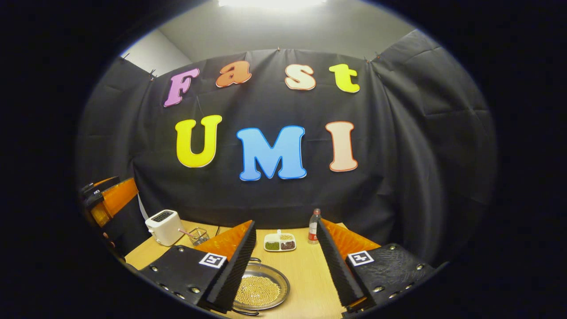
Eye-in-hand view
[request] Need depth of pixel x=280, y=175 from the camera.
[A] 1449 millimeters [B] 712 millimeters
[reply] B
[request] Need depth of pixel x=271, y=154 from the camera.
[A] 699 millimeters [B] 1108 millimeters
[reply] A
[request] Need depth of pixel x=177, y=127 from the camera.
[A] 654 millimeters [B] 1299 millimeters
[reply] A
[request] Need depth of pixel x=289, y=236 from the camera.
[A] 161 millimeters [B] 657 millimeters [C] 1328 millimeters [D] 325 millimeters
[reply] B
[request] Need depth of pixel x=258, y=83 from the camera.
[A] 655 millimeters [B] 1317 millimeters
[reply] A
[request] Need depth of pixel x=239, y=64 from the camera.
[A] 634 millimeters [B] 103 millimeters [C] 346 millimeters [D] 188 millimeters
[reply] A
